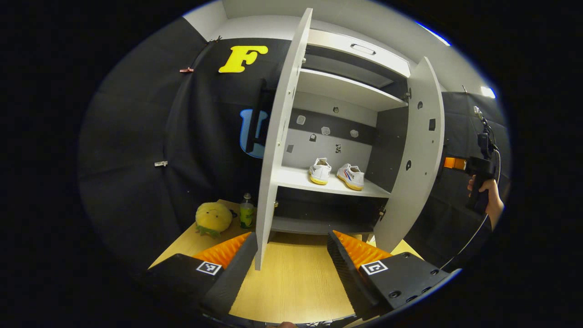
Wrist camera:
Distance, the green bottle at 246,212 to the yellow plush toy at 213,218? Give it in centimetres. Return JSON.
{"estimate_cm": 15.8}

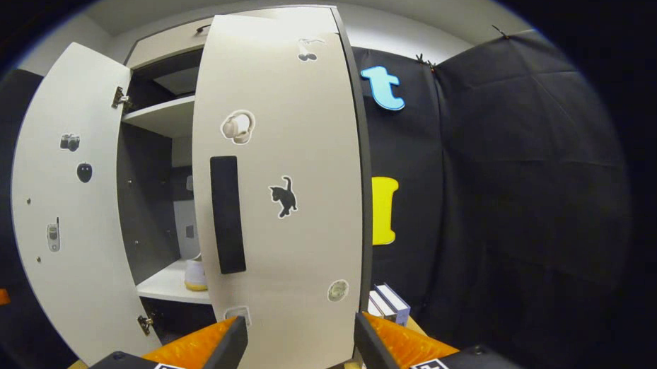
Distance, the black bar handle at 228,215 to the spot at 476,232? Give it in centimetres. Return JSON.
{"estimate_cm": 93.6}

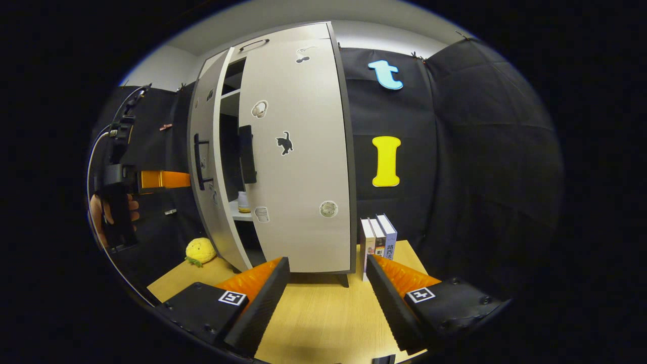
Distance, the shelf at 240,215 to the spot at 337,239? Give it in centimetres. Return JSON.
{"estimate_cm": 30.1}

